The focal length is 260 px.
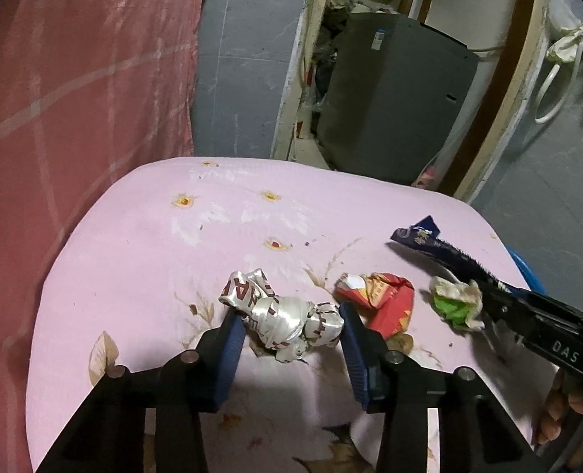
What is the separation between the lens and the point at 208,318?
121mm

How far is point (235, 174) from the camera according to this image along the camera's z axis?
210 millimetres

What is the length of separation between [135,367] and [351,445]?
10.8cm

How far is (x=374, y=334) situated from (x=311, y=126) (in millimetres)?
1576

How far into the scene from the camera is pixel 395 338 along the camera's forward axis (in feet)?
0.415

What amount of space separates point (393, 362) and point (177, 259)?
12.6 centimetres

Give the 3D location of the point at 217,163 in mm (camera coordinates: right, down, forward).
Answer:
(-68, -67, 219)

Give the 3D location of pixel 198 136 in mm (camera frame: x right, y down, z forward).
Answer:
(-226, -247, 560)

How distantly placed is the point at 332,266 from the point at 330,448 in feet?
0.382

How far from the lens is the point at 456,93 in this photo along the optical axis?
0.844 m

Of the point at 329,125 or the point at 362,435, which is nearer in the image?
the point at 362,435

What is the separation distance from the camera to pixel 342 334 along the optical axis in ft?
0.346

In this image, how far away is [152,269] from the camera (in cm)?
13.2

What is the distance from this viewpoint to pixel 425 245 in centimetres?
17.2

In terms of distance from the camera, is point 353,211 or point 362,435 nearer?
point 362,435

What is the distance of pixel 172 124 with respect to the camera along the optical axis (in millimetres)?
350

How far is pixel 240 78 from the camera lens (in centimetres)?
47.6

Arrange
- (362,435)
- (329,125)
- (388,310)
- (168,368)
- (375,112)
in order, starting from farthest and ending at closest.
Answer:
(329,125), (375,112), (388,310), (362,435), (168,368)

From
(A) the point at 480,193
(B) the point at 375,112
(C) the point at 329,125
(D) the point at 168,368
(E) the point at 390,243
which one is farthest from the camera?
(C) the point at 329,125

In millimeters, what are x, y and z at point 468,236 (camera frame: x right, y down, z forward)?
(195, -2, 232)

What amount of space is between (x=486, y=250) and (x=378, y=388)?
9.73 inches

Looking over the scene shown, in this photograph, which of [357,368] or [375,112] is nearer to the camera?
[357,368]

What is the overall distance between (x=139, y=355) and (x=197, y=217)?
0.326 ft
